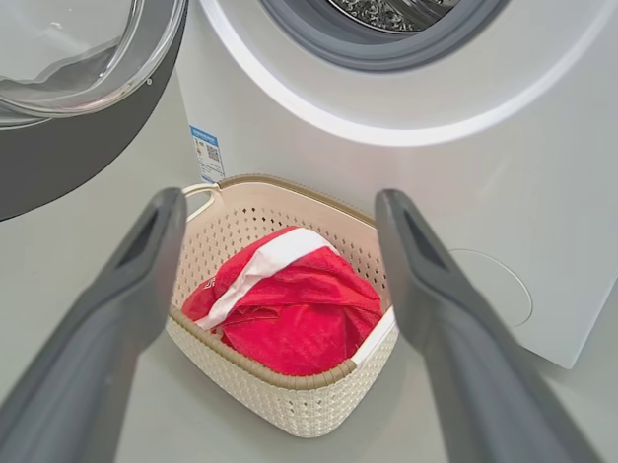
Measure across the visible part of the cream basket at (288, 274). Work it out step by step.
True size: about 26.0 cm
Opposite edges: (270, 422), (300, 187)
Apparent size = sqrt((300 - 270)^2 + (422 - 187)^2) = 237 px
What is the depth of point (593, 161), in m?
0.374
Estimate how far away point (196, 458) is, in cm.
48.0
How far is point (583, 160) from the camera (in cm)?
37.8
